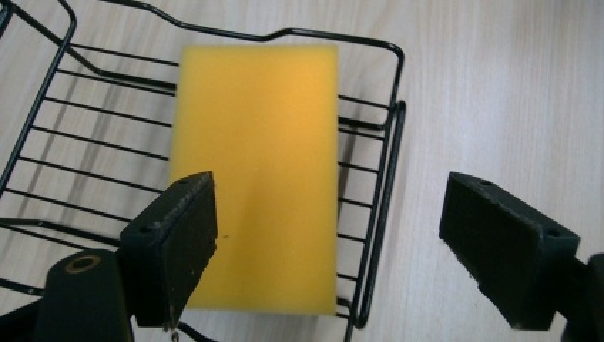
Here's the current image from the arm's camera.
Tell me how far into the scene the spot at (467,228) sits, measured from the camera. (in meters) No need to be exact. around 0.09m
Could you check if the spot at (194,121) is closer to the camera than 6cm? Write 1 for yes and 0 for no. 0
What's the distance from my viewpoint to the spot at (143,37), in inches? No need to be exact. around 8in
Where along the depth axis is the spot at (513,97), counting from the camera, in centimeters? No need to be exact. around 20cm
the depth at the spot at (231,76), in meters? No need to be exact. around 0.13m
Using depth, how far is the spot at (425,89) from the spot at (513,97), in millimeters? around 56mm
